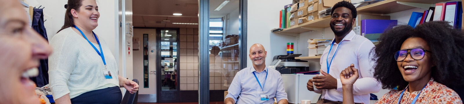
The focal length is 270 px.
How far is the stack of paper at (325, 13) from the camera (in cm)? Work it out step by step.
Edges: (317, 14), (332, 8)
Real size ≈ 14.0 cm
Size in pixels = √((332 - 317)² + (14 - 8)²) = 16 px
Depth = focal length × real size / size in pixels = 270 × 14.0 / 16 = 236.2 cm
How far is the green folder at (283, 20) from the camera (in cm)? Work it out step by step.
Edges: (283, 9), (283, 28)
Real size ≈ 23.5 cm
Size in pixels = 28 - 9 = 19 px
Depth = focal length × real size / size in pixels = 270 × 23.5 / 19 = 333.9 cm
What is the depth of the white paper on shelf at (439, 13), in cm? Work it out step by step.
Edges: (440, 3), (438, 20)
Real size ≈ 9.8 cm
Size in pixels = √((440 - 438)² + (20 - 3)²) = 17 px
Depth = focal length × real size / size in pixels = 270 × 9.8 / 17 = 155.6 cm
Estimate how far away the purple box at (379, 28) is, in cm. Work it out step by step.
Edges: (361, 24), (397, 24)
Real size ≈ 27.4 cm
Size in pixels = 397 - 361 = 36 px
Depth = focal length × real size / size in pixels = 270 × 27.4 / 36 = 205.5 cm
